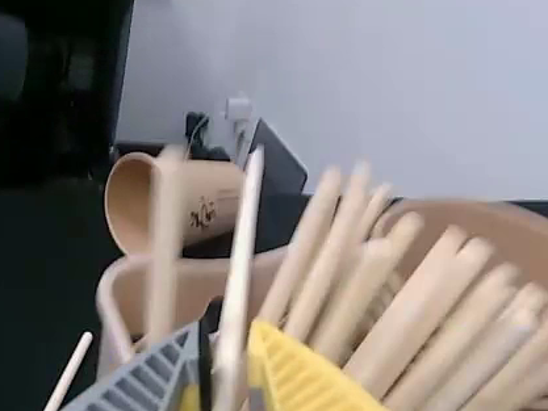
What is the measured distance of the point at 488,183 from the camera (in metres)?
0.814

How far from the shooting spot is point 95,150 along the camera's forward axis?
1507 millimetres

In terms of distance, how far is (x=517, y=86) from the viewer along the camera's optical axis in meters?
0.774

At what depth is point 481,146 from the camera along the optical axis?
82.1 centimetres

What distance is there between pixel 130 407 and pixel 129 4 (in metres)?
1.372

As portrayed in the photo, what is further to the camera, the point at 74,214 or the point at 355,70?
the point at 355,70

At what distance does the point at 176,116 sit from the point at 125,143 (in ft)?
0.505

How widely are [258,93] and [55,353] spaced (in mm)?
1067

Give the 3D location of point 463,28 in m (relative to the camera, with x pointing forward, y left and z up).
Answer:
(0.843, -0.257, 0.241)

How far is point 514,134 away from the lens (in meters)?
0.777

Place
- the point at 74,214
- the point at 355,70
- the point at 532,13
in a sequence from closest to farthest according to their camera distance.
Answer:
the point at 74,214 → the point at 532,13 → the point at 355,70

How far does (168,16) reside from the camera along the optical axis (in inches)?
55.94

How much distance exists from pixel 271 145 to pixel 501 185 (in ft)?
1.916

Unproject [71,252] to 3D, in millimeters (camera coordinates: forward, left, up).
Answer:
(385, 133, -31)

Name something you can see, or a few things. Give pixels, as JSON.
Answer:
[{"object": "chopstick", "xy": [233, 279]}]

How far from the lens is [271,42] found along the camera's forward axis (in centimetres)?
127.5

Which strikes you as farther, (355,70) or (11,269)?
(355,70)

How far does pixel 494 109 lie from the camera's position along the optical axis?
0.803m
